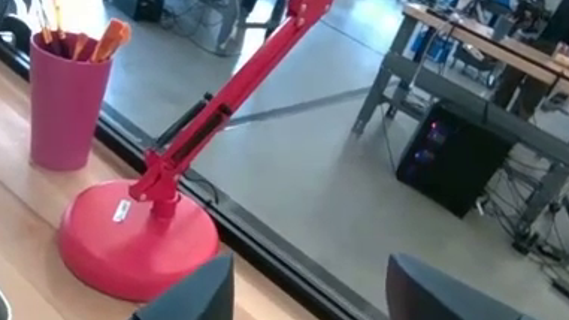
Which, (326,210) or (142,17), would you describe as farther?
(142,17)

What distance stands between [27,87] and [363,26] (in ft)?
14.495

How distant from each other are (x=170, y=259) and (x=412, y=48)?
9.614 ft

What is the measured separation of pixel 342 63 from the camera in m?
4.319

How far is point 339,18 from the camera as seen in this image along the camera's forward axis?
4830 mm

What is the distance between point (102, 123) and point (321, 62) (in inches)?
144.75

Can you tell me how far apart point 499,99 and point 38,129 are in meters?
2.801

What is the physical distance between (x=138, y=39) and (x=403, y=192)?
6.576ft

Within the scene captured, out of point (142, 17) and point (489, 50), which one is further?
point (142, 17)

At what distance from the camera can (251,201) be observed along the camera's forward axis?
211.8cm

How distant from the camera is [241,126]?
2689 mm

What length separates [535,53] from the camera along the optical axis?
9.036 feet

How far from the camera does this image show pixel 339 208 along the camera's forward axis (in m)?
2.312

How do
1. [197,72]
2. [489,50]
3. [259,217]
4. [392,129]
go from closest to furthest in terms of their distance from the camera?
[259,217] → [489,50] → [197,72] → [392,129]

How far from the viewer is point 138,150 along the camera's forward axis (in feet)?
1.885

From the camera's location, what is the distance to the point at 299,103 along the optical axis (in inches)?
127.72

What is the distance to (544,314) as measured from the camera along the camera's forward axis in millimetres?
2137

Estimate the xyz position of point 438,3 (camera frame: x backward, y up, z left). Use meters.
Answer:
(-2.909, 0.903, -0.893)

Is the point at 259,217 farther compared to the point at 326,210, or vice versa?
the point at 326,210

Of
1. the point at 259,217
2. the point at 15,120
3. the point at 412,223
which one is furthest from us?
the point at 412,223

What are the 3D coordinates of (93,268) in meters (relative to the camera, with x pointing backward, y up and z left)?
(-0.396, -0.090, 0.159)

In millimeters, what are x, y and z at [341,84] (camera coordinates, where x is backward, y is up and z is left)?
(-3827, 578, -436)

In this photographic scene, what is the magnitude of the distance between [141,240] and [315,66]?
145.99 inches
